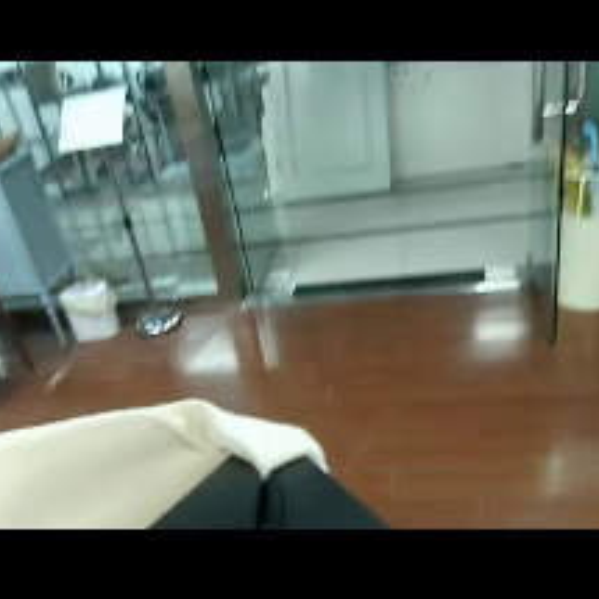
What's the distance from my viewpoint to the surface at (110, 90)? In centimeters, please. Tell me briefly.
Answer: The estimated depth of the surface at (110, 90) from the camera is 271.2 centimeters.
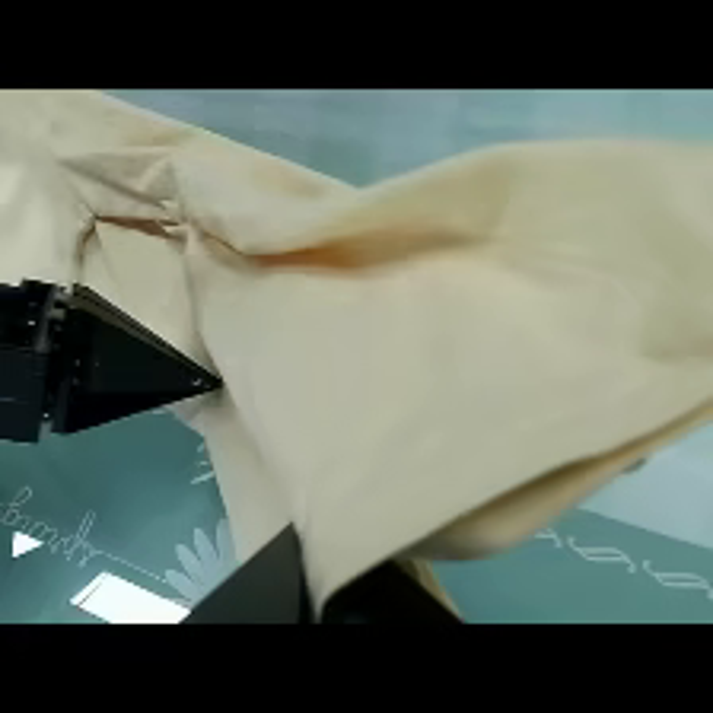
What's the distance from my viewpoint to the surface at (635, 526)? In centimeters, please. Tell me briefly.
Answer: The estimated depth of the surface at (635, 526) from the camera is 34.0 centimeters.
